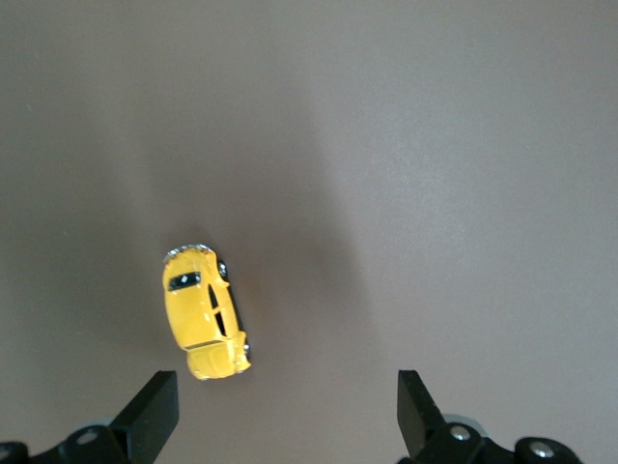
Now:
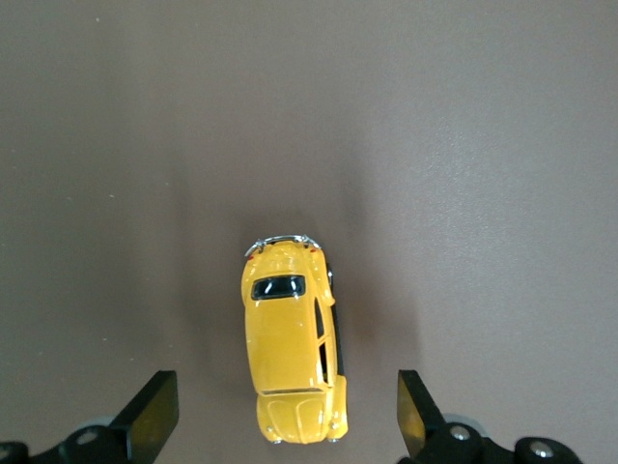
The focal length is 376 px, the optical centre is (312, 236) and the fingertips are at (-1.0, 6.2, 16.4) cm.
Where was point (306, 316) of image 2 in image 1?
[204, 297]
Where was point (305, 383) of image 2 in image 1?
[209, 338]
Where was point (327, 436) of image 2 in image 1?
[235, 370]
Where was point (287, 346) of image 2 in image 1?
[194, 317]
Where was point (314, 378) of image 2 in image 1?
[214, 334]
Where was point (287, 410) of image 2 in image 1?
[204, 357]
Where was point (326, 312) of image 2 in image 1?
[220, 291]
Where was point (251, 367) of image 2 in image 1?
[174, 333]
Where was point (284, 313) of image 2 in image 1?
[190, 297]
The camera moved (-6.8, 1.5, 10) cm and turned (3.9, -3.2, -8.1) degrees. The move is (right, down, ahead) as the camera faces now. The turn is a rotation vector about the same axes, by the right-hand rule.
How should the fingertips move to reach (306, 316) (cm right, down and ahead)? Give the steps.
Match in image 1: (204, 297)
Lens distortion: small
With the camera's turn undone = (204, 297) rotated by (-3.9, 3.2, 8.1) degrees = (216, 308)
Parallax in x = 216 - 306 = -90 px
Pixels from centre = 216 - 312 = -96 px
Depth = (focal length · move right - pixels from centre · move ahead) / parallax = (376 · (-6.8) - (-96) · 10) / (-90) = (-2556.8 - (-960)) / (-90) = -1596.8 / (-90) = 17.7 cm
Right of the camera = (x - centre x) · depth / focal length = (306 - 312) · 17.7 / 376 = -0.3 cm
Down from the camera = (y - centre y) · depth / focal length = (316 - 236) · 17.7 / 376 = 3.8 cm
Offset = (right, down, depth) - fingertips = (-0.3, 3.8, 17.7) - (-1.0, 6.2, 16.4) = (0.7, -2.4, 1.3) cm
Between the fingers? no
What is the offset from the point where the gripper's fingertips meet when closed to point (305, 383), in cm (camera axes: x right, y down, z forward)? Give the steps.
Match in image 1: (209, 338)
Lens distortion: small
With the camera's turn undone = (209, 338) rotated by (-3.9, 3.2, 8.1) degrees = (214, 350)
Parallax in x = 214 - 305 = -91 px
Pixels from centre = 214 - 312 = -98 px
Depth = (focal length · move right - pixels from centre · move ahead) / parallax = (376 · (-6.8) - (-98) · 10) / (-91) = (-2556.8 - (-980)) / (-91) = -1576.8 / (-91) = 17.3 cm
Right of the camera = (x - centre x) · depth / focal length = (305 - 312) · 17.3 / 376 = -0.3 cm
Down from the camera = (y - centre y) · depth / focal length = (383 - 236) · 17.3 / 376 = 6.8 cm
Offset = (right, down, depth) - fingertips = (-0.3, 6.8, 17.3) - (-1.0, 6.2, 16.4) = (0.7, 0.6, 0.9) cm
Between the fingers? maybe
